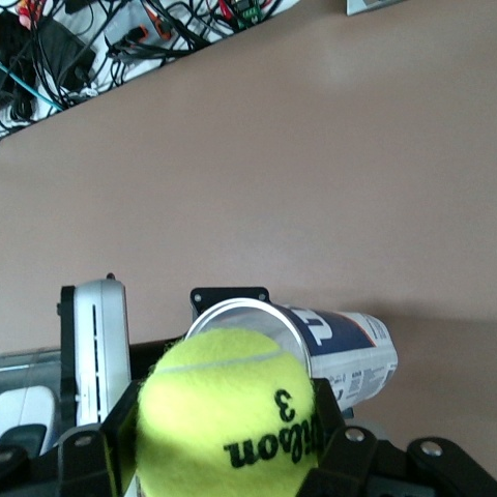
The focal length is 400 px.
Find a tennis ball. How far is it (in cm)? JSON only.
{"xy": [227, 424], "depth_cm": 11.0}
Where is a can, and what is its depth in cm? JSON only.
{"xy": [342, 347], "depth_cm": 18.9}
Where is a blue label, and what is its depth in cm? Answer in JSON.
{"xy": [328, 331], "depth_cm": 18.6}
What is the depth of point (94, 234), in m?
0.650
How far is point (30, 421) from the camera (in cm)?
21.8
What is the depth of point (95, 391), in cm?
19.5
